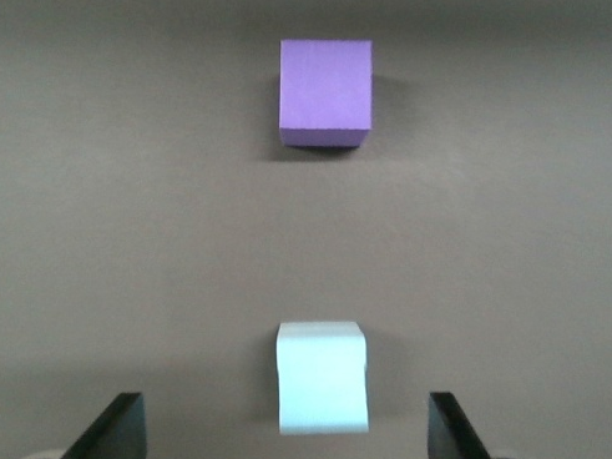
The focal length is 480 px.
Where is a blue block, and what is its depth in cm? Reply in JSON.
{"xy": [322, 378], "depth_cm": 32.1}
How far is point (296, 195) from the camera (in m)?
0.38
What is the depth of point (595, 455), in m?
0.38
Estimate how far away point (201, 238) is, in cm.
38.0
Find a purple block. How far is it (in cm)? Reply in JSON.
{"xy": [325, 94], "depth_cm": 32.5}
